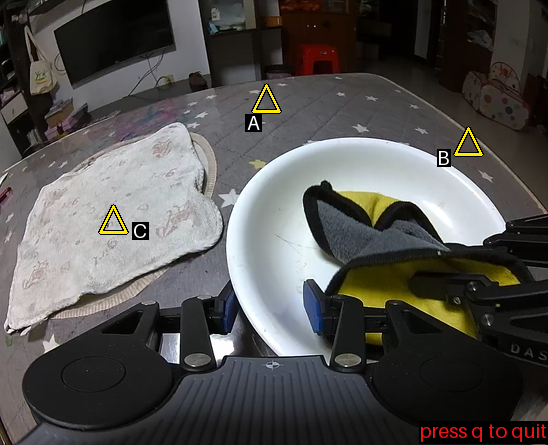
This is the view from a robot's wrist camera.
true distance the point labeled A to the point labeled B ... 367 millimetres
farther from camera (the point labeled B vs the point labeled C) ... the point labeled B
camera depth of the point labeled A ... 429 millimetres
